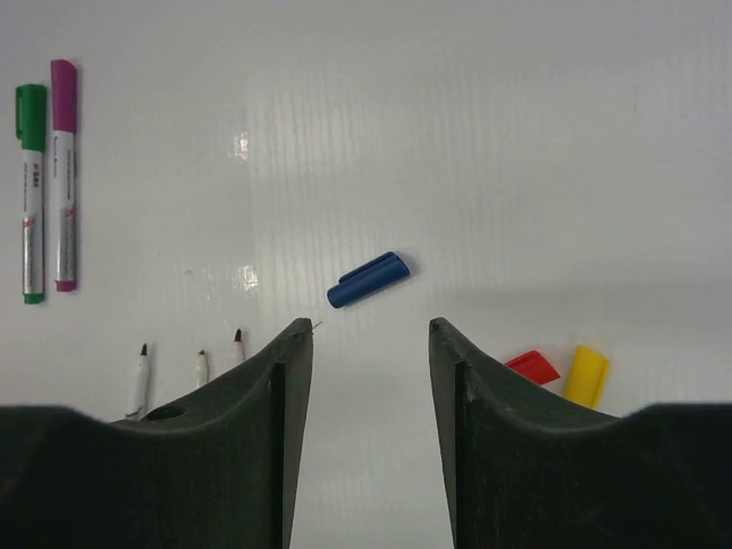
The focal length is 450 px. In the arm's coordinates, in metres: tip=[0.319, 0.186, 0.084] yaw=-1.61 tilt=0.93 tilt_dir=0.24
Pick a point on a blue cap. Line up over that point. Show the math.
Blue cap: at (368, 280)
Going straight down, the gripper lands at: (422, 312)
Error right in the picture ≈ -0.024 m
Error up in the picture ≈ 0.014 m
Picture right, in the arm's axes = (cos(yaw), sin(yaw)) = (cos(-1.61), sin(-1.61)) = (-0.039, -0.999)
Picture up, in the arm's axes = (-sin(yaw), cos(yaw)) = (0.999, -0.039)
Move = error right × picture right + error up × picture up = -0.024 × (-0.039, -0.999) + 0.014 × (0.999, -0.039) = (0.015, 0.023) m
Target = tip + move = (0.319, 0.186) + (0.015, 0.023) = (0.334, 0.209) m
Length of the move = √(0.015² + 0.023²) = 0.027 m
Lined up before the move (within 0.02 m)? 0.027 ≥ 0.02, so no
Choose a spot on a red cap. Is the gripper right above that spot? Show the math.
Red cap: at (532, 366)
Going straight down, the gripper lands at: (422, 312)
Error right in the picture ≈ 0.049 m
Error up in the picture ≈ -0.022 m
Picture right, in the arm's axes = (cos(yaw), sin(yaw)) = (cos(-1.61), sin(-1.61)) = (-0.039, -0.999)
Picture up, in the arm's axes = (-sin(yaw), cos(yaw)) = (0.999, -0.039)
Move = error right × picture right + error up × picture up = 0.049 × (-0.039, -0.999) + (-0.022) × (0.999, -0.039) = (-0.024, -0.048) m
Target = tip + move = (0.319, 0.186) + (-0.024, -0.048) = (0.295, 0.138) m
Length of the move = √((-0.024)² + (-0.048)²) = 0.054 m
Lined up (within 0.02 m)? 0.054 ≥ 0.02, so no
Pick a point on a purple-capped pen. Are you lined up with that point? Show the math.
Purple-capped pen: at (63, 172)
Going straight down, the gripper lands at: (422, 312)
Error right in the picture ≈ -0.222 m
Error up in the picture ≈ 0.082 m
Picture right, in the arm's axes = (cos(yaw), sin(yaw)) = (cos(-1.61), sin(-1.61)) = (-0.039, -0.999)
Picture up, in the arm's axes = (-sin(yaw), cos(yaw)) = (0.999, -0.039)
Move = error right × picture right + error up × picture up = -0.222 × (-0.039, -0.999) + 0.082 × (0.999, -0.039) = (0.091, 0.219) m
Target = tip + move = (0.319, 0.186) + (0.091, 0.219) = (0.410, 0.405) m
Length of the move = √(0.091² + 0.219²) = 0.237 m
Lined up (within 0.02 m)? 0.237 ≥ 0.02, so no
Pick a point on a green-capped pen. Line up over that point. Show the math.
Green-capped pen: at (31, 195)
Going straight down, the gripper lands at: (422, 312)
Error right in the picture ≈ -0.252 m
Error up in the picture ≈ 0.070 m
Picture right, in the arm's axes = (cos(yaw), sin(yaw)) = (cos(-1.61), sin(-1.61)) = (-0.039, -0.999)
Picture up, in the arm's axes = (-sin(yaw), cos(yaw)) = (0.999, -0.039)
Move = error right × picture right + error up × picture up = -0.252 × (-0.039, -0.999) + 0.070 × (0.999, -0.039) = (0.080, 0.249) m
Target = tip + move = (0.319, 0.186) + (0.080, 0.249) = (0.399, 0.435) m
Length of the move = √(0.080² + 0.249²) = 0.262 m
Lined up before the move (within 0.02 m)? 0.262 ≥ 0.02, so no
